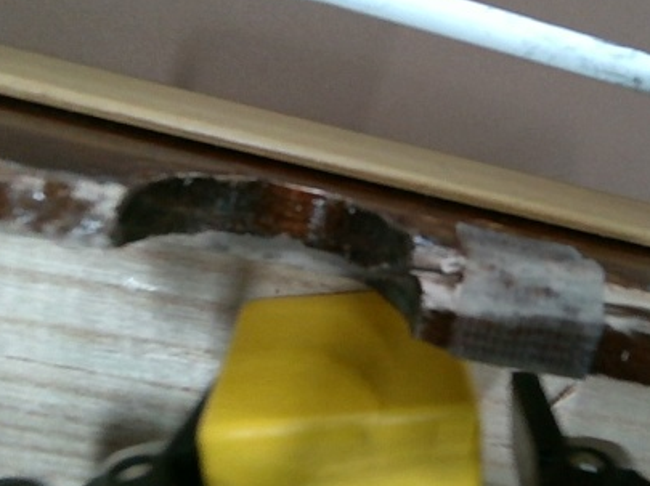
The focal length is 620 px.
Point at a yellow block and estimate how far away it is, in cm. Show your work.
Pixel: (339, 440)
Edge pixels: (203, 422), (475, 422)
Apparent size = 475 - 203 = 272 px
Physical size ≈ 4.7 cm
Distance from the camera = focal length * physical size / apparent size = 620 * 4.7 / 272 = 10.7 cm
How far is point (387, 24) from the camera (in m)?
0.250
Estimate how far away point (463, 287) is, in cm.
8.4
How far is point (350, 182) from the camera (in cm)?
10.2
